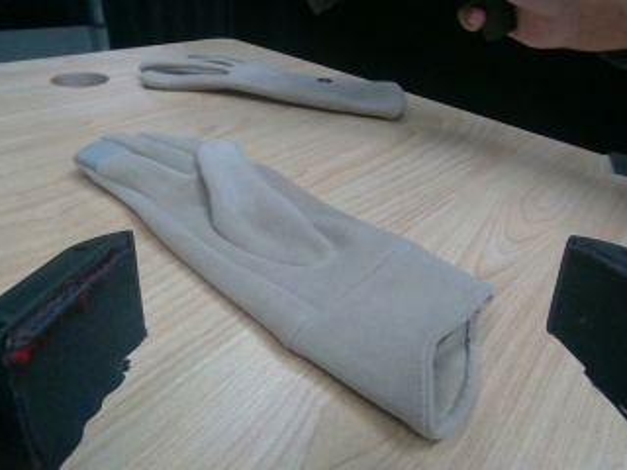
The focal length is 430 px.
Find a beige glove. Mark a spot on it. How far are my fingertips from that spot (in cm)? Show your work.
Where the fingertips would meet: pixel (342, 263), depth ≈ 11.4 cm
Beige glove: pixel (200, 73), depth ≈ 39.7 cm
Ahead = object depth - fingertip depth = 39.7 - 11.4 = 28.3 cm
Right of the fingertips ≈ -10.8 cm
Down from the fingertips ≈ -15.9 cm
Total distance = √(ahead² + right² + down²) = √(28.3² + (-10.8)² + (-15.9)²) = 34.2 cm
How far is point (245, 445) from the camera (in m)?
0.131
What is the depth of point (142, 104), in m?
0.358
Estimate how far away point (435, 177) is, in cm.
29.7
